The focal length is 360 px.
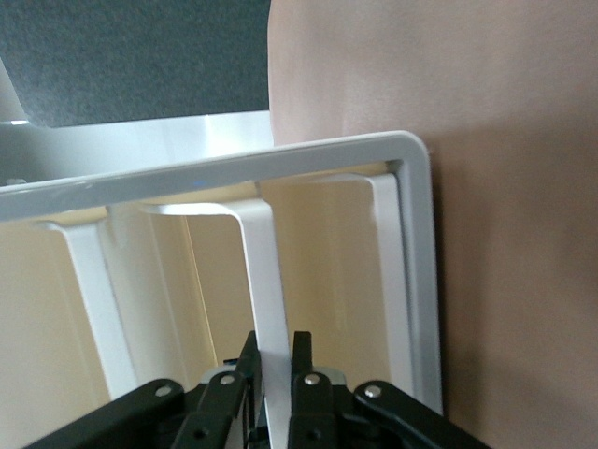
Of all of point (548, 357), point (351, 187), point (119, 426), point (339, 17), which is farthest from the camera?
point (339, 17)

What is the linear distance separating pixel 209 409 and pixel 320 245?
0.129 meters

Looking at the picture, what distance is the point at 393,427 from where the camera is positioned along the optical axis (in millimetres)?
96

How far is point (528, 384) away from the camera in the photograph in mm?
139

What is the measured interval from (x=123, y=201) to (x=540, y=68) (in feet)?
0.502

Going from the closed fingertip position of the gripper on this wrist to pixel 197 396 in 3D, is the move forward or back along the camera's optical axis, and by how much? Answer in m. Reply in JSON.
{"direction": "back", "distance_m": 0.047}

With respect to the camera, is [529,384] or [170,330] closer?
[529,384]

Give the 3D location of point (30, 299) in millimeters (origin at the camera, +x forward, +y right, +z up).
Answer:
(208, -158, -41)

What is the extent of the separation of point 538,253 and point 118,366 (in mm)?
174

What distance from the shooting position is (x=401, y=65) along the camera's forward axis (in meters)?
0.192

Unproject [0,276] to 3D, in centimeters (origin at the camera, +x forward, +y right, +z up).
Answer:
(19.1, -16.0, -2.5)

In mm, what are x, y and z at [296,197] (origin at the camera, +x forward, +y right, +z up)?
(290, -4, 24)

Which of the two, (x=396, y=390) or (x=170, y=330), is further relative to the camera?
(x=170, y=330)

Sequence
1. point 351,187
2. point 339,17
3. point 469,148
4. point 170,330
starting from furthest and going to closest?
1. point 339,17
2. point 170,330
3. point 351,187
4. point 469,148

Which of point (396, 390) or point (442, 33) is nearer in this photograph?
point (396, 390)

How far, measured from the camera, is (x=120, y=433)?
94mm

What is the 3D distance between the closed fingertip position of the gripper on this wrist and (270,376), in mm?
24

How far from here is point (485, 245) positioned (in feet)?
0.496

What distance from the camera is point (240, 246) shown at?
287 mm

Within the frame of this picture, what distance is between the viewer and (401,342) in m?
0.189

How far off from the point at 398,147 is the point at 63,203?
0.139 meters

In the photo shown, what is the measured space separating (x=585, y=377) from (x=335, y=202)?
0.125 meters

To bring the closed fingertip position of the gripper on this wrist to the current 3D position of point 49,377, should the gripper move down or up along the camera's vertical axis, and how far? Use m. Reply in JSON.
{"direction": "down", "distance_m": 0.026}

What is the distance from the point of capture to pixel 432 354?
19.0cm

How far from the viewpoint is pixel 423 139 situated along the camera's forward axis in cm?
18.3

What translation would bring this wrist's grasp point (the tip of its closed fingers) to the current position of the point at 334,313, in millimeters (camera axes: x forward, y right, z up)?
(59, 30, 10)

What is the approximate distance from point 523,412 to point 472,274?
57 millimetres
